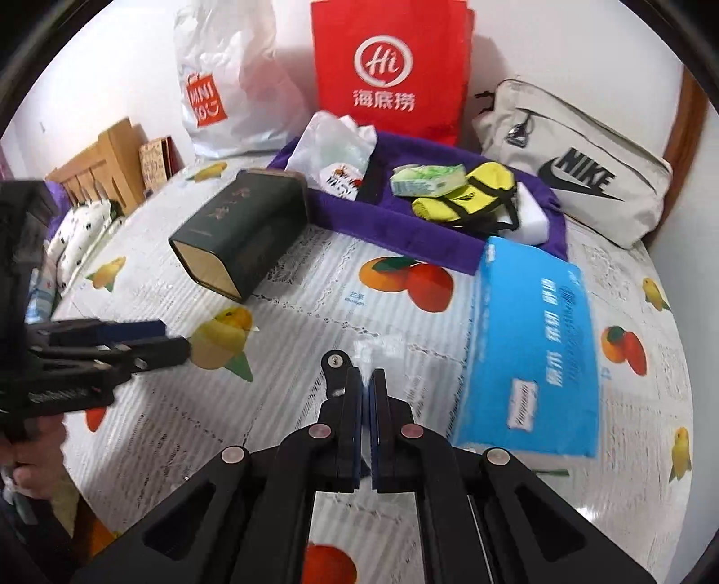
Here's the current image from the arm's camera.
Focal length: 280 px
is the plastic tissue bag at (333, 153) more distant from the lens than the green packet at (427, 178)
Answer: Yes
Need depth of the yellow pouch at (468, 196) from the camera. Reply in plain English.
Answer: It's about 26.1cm away.
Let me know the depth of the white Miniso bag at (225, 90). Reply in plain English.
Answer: It's 28.0cm away.
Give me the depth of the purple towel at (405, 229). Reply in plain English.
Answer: That's 24.0cm.
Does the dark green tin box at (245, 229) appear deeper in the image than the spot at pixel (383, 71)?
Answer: No
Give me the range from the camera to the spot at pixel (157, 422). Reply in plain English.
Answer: Its depth is about 15.8cm.
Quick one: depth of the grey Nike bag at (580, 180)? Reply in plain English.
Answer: It's about 27.1cm away.
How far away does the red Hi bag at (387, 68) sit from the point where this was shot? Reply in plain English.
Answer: Its depth is about 28.3cm.
